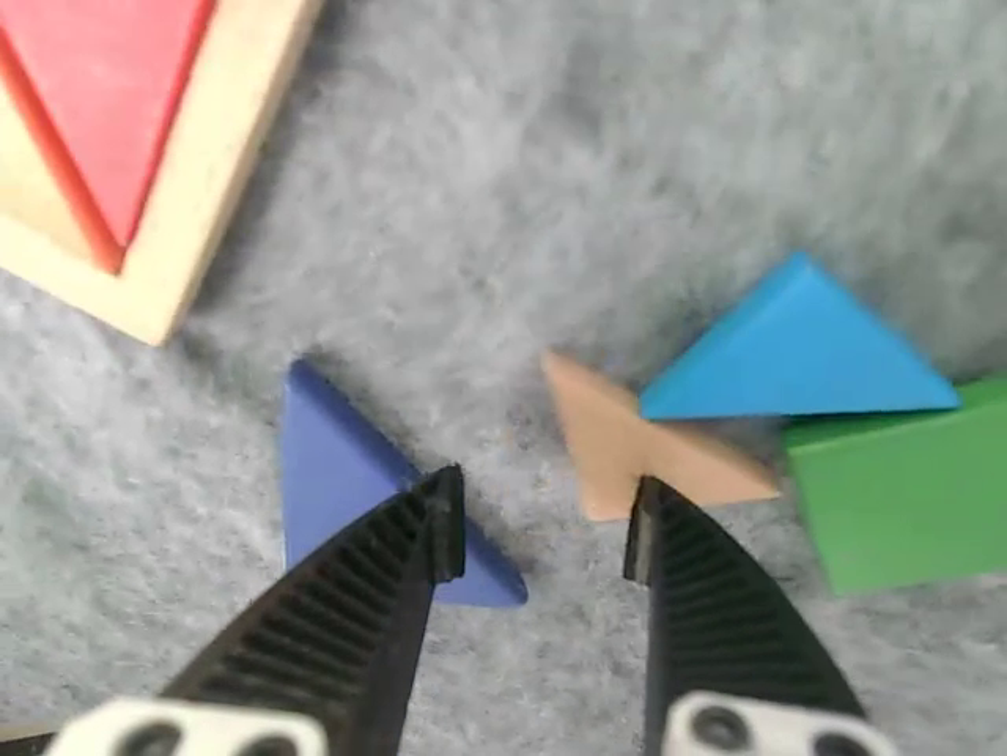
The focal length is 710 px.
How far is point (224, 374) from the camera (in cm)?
12.6
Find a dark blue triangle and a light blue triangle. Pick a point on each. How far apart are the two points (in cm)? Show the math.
Dark blue triangle: at (331, 465), depth ≈ 12.5 cm
Light blue triangle: at (793, 355), depth ≈ 10.4 cm
Gap in the image plane ≈ 7.4 cm
Depth gap = 12.5 − 10.4 = 2.1 cm
Distance = √(gap in the image plane² + depth gap²) = √(7.4² + 2.1²) = 7.7 cm
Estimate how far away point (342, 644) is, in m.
0.085
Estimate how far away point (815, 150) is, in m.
0.097
